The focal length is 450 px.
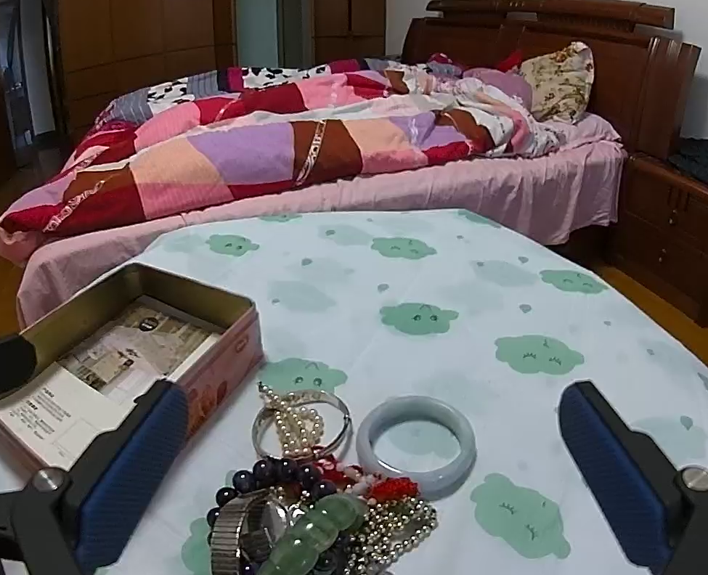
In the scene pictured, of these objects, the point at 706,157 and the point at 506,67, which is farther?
the point at 506,67

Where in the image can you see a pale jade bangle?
(417, 446)

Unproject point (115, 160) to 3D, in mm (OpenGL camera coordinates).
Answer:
(-671, 345, -1083)

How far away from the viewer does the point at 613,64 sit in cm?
141.5

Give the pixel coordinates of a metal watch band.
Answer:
(232, 558)

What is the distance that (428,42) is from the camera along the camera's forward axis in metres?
2.539

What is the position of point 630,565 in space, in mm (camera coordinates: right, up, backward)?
(144, -152, -168)

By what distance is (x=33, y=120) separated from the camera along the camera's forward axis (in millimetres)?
3639

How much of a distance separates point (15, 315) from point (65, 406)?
1585 millimetres

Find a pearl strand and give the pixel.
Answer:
(300, 417)

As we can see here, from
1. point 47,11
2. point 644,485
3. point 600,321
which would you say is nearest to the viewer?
point 644,485

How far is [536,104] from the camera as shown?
60.92 inches

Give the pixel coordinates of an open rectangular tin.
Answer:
(210, 337)

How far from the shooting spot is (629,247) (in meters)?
1.464

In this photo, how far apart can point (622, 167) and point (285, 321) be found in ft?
5.056

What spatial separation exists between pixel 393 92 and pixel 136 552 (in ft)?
5.337

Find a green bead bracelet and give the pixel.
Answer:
(311,551)

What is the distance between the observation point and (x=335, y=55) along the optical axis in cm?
327.0

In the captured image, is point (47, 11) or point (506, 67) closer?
point (506, 67)

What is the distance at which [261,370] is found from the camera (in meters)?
0.337

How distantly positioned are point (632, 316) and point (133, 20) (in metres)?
3.471

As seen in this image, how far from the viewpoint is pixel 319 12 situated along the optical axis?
3.016 m
